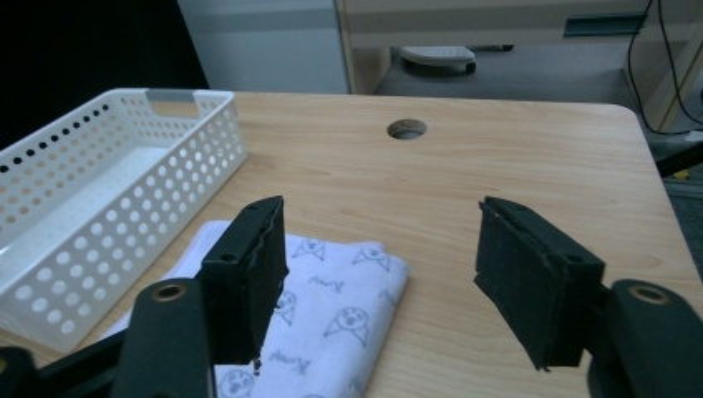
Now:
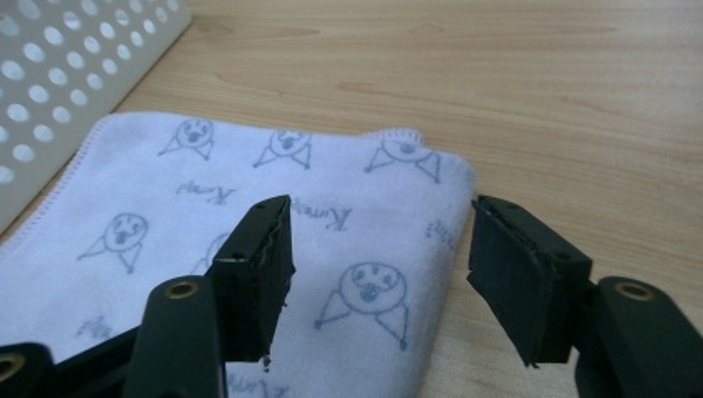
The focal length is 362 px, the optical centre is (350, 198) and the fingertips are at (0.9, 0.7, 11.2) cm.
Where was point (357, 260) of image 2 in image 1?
[345, 306]
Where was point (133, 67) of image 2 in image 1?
[212, 186]
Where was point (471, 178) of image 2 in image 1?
[406, 270]
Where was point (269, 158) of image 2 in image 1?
[301, 253]
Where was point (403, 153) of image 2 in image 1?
[372, 255]
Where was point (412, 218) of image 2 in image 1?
[373, 287]
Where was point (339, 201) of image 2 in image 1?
[338, 278]
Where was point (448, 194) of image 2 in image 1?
[393, 277]
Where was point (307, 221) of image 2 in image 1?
[321, 287]
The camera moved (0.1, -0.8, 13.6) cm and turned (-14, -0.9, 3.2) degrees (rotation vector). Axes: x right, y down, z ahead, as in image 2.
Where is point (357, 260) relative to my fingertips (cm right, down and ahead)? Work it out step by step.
In image 1: (345, 306)
Lens distortion: small
Corrected for the turn = (345, 306) rotated by (14, 0.9, -3.2) degrees = (354, 215)
Parallax in y = 215 − 260 = -45 px
Pixels from centre = 215 − 198 = 17 px
Depth = (focal length × move down − pixels from centre × move ahead) ÷ parallax = (362 × (-0.8) − 17 × 13.6) ÷ (-45) = (-289.6 − 231.2) ÷ (-45) = -520.8 ÷ (-45) = 11.6 cm
Right of the camera = (x − centre x) × depth ÷ focal length = (357 − 350) × 11.6 ÷ 362 = 0.2 cm
Down from the camera = (y − centre y) × depth ÷ focal length = (260 − 198) × 11.6 ÷ 362 = 2.0 cm
Offset = (right, down, depth) − fingertips = (0.2, 2.0, 11.6) − (0.9, 0.7, 11.2) = (-0.7, 1.3, 0.4) cm
Is that point where the fingertips would close? maybe
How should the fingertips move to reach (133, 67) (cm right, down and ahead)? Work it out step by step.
In image 1: (212, 186)
Lens distortion: small
Corrected for the turn = (212, 186) rotated by (14, 0.9, -3.2) degrees = (211, 103)
Parallax in x = 211 − 133 = 78 px
Pixels from centre = 211 − 350 = -139 px
Depth = (focal length × move right − pixels from centre × move ahead) ÷ parallax = (362 × 0.1 − (-139) × 13.6) ÷ 78 = (36.2 − (-1890.4)) ÷ 78 = 1926.6 ÷ 78 = 24.7 cm
Right of the camera ≈ -15.0 cm
Down from the camera ≈ -9.1 cm
Offset = (right, down, depth) − fingertips = (-15.0, -9.1, 24.7) − (0.9, 0.7, 11.2) = (-15.9, -9.8, 13.5) cm
Is that point where the fingertips would close? no
